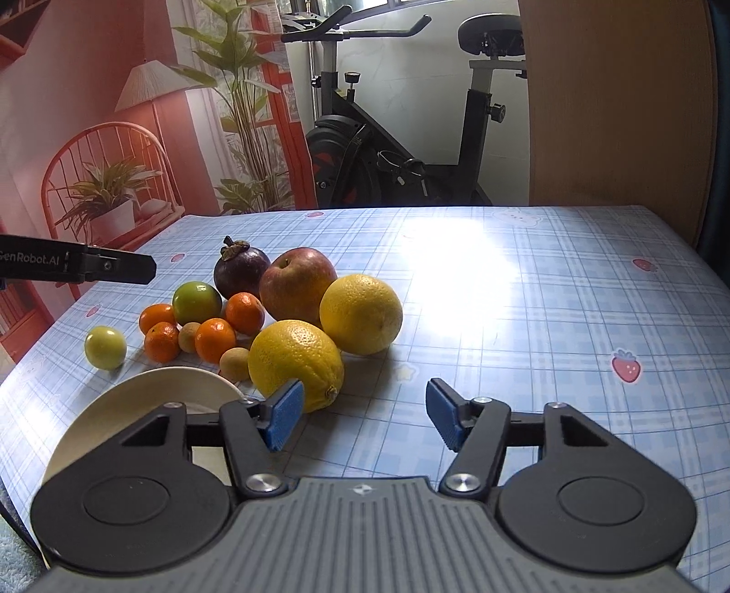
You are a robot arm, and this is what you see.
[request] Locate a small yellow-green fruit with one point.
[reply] (105, 347)
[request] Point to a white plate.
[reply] (151, 397)
